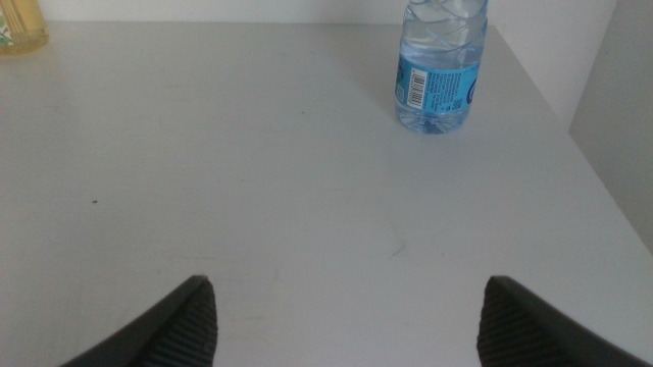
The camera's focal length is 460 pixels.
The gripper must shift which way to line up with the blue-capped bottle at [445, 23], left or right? right
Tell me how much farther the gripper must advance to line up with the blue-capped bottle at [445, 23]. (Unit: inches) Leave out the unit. 10.2
